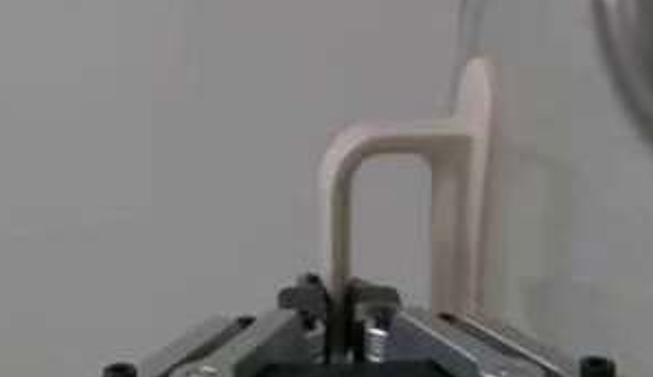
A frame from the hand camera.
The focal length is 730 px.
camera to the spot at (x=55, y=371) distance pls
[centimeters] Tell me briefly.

I'd say 62.6 cm.

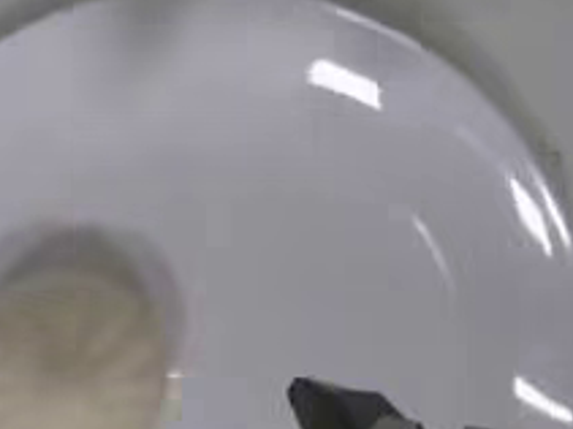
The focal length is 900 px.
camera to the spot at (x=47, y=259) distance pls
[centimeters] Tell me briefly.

I'd say 33.9 cm.

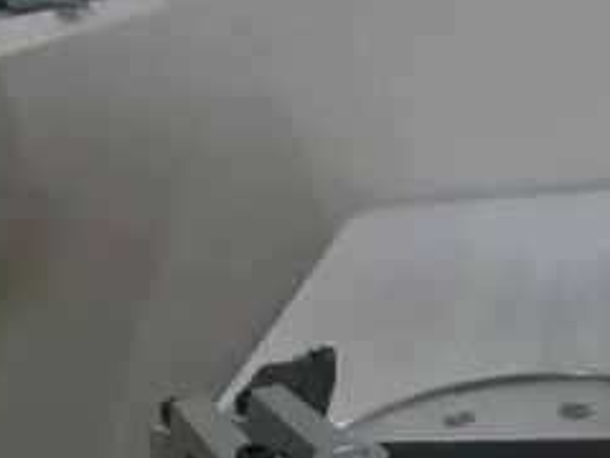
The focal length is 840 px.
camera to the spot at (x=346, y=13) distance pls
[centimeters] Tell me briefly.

I'd say 67.5 cm.

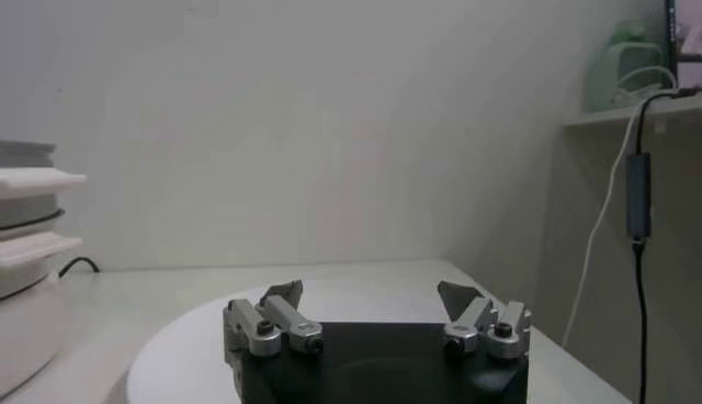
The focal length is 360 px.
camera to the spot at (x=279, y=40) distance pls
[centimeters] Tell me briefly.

I'd say 64.2 cm.

